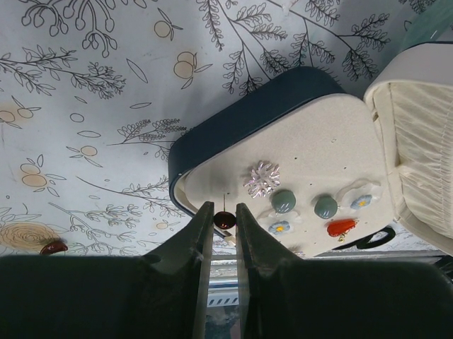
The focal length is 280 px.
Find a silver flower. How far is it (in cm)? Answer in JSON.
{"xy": [265, 180], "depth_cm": 14.3}
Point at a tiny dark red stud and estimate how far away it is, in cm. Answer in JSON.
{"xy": [224, 219], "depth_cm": 14.1}
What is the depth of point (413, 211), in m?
0.203
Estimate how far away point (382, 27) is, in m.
0.134
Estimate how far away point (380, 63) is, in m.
0.149
